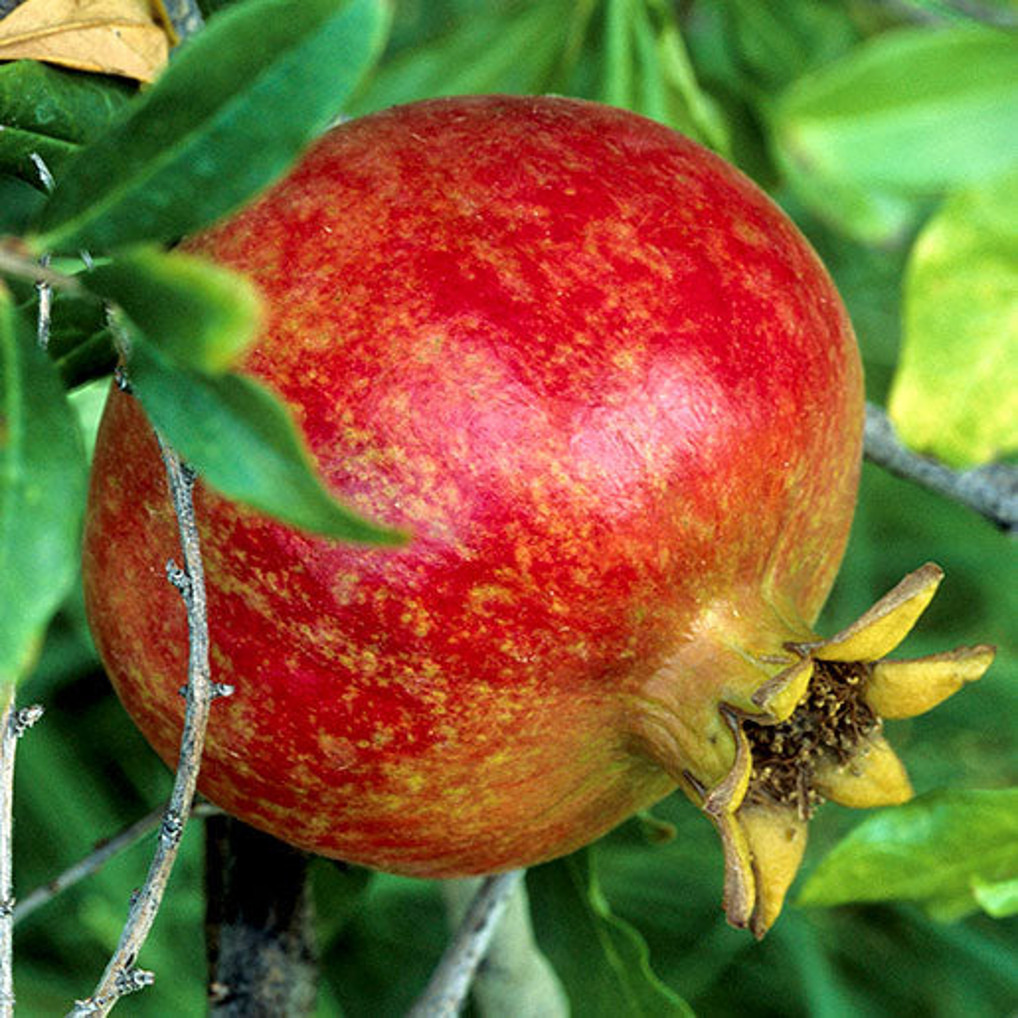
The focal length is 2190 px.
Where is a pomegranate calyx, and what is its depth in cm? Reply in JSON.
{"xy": [821, 742], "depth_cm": 26.0}
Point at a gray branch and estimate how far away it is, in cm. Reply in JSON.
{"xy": [188, 750], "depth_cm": 22.6}
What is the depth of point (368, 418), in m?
0.227
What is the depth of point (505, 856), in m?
0.259
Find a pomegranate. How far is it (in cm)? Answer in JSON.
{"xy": [528, 509], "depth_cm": 22.8}
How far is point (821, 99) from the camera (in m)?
0.171
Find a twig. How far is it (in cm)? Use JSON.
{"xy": [97, 858], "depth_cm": 28.1}
